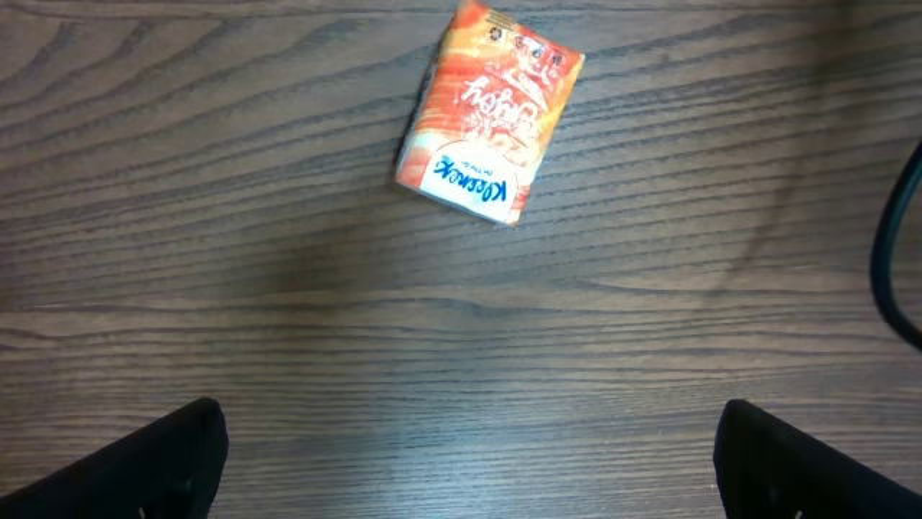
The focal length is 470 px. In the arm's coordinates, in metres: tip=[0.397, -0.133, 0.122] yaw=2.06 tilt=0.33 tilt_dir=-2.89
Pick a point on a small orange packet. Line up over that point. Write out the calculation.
Small orange packet: at (504, 72)
Going straight down, the gripper lands at: (438, 295)
Offset right in the picture ≈ 0.024 m
Offset up in the picture ≈ 0.092 m
Picture right, in the arm's axes = (cos(yaw), sin(yaw)) = (cos(2.06), sin(2.06)) = (-0.470, 0.883)
Picture up, in the arm's axes = (-sin(yaw), cos(yaw)) = (-0.883, -0.470)
Move = offset right · picture right + offset up · picture up = 0.024 · (-0.470, 0.883) + 0.092 · (-0.883, -0.470) = (-0.093, -0.022) m
Goal = tip + move = (0.397, -0.133) + (-0.093, -0.022) = (0.304, -0.155) m
Length of the move = √((-0.093)² + (-0.022)²) = 0.096 m
Lined up to begin with (within 0.02 m)? 0.096 ≥ 0.02, so no
